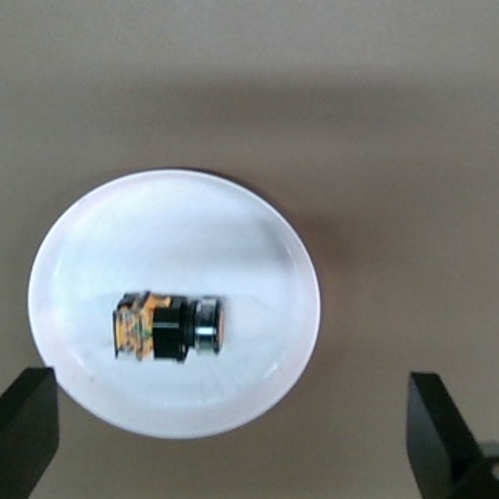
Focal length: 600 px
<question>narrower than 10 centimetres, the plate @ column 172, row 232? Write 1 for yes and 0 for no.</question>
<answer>0</answer>
